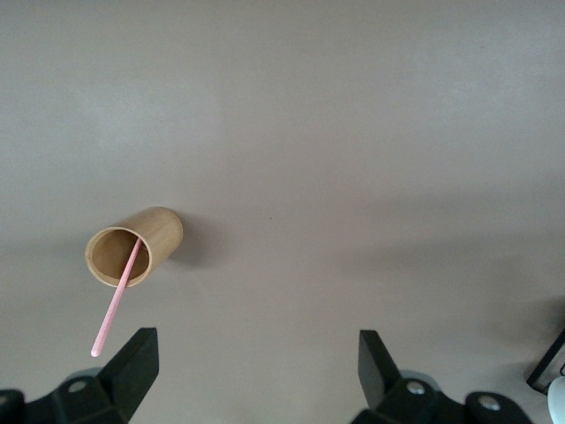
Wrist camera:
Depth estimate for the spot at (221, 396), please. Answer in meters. Around 0.599 meters.
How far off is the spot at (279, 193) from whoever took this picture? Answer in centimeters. Around 52.0 centimeters.
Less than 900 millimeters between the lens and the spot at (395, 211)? Yes.
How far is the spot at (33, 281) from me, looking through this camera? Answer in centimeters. Around 55.8 centimeters.
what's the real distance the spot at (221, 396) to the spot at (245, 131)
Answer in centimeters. Around 45.7 centimeters.
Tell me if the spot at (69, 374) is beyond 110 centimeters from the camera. No.
